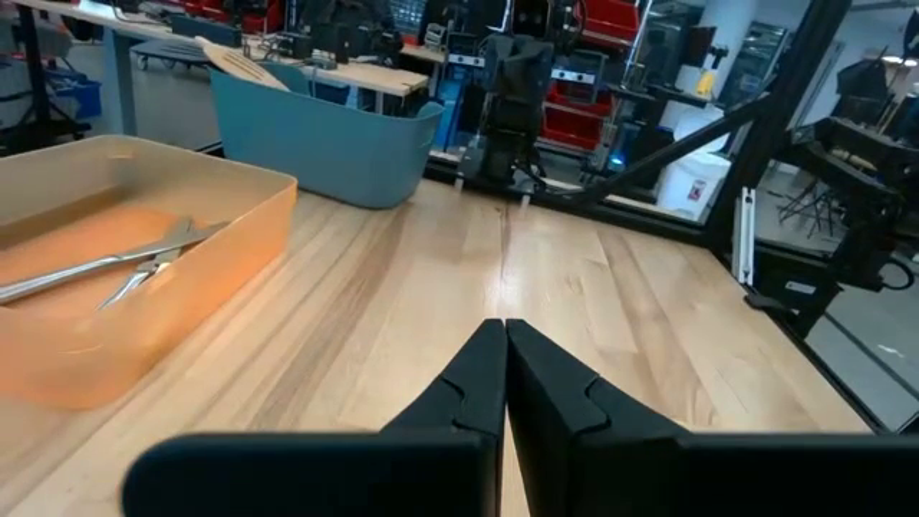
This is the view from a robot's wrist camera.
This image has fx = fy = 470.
> How far must I translate sideways so my jaws align with the silver utensil @ (23, 287) in m?
0.308 meters to the left, approximately.
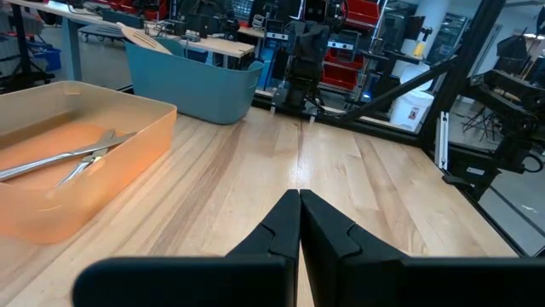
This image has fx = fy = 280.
> How far must I translate sideways so my jaws align with the silver utensil @ (14, 171) in m?
0.307 meters to the left, approximately.
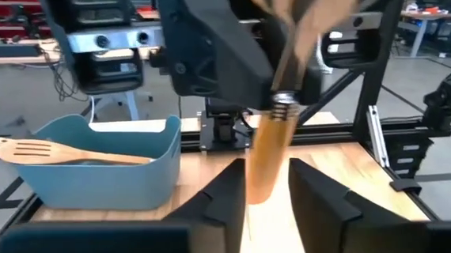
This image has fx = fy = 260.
> How far must I translate sideways so my jaws align with the pale wooden handle @ (275, 131) in m?
0.001 meters to the right, approximately.
